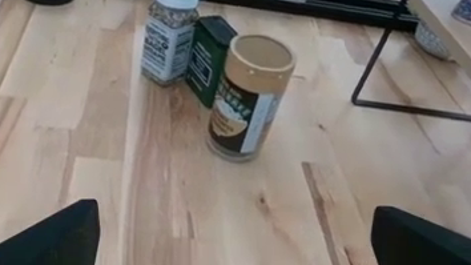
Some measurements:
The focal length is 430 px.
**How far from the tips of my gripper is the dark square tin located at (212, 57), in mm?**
roughly 349 mm

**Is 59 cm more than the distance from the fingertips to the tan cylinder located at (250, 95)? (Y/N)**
Y

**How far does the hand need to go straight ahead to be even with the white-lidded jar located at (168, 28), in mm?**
roughly 361 mm

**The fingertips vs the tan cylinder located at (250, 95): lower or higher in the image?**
lower

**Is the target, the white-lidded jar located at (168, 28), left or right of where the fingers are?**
left

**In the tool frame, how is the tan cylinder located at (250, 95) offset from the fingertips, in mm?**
right: 35 mm, down: 32 mm, forward: 264 mm

